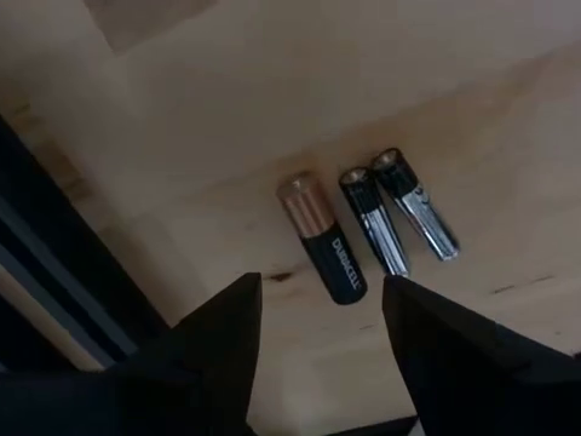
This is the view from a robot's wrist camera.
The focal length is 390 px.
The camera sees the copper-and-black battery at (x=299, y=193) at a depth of 12.4 centimeters.
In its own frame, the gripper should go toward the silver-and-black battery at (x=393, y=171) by 2.3 centimeters right and 2.9 centimeters up.
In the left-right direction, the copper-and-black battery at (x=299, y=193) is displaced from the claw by 0.6 centimeters left.
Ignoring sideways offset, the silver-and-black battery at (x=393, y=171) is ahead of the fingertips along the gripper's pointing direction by 2.1 centimeters.
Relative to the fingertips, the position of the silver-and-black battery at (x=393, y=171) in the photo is higher.
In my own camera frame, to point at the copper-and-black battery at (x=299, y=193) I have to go up.
